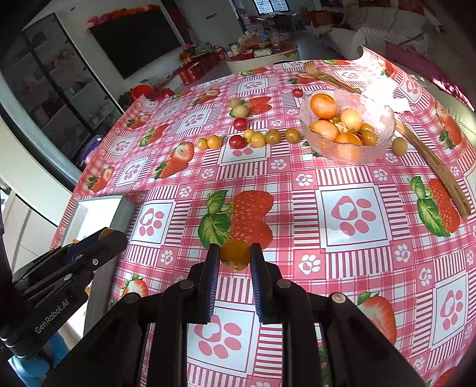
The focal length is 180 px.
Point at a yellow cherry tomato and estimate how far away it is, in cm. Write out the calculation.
Pixel: (235, 254)
Edge pixels: (234, 239), (234, 269)
Size in pixels = 269 - 239 = 30 px
Real size ≈ 2.0 cm
Depth = focal length * real size / size in pixels = 180 * 2.0 / 30 = 12.0 cm
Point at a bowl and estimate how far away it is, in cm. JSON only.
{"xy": [347, 128], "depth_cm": 18.5}
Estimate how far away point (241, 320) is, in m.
0.139
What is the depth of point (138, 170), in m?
0.340
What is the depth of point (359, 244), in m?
0.137
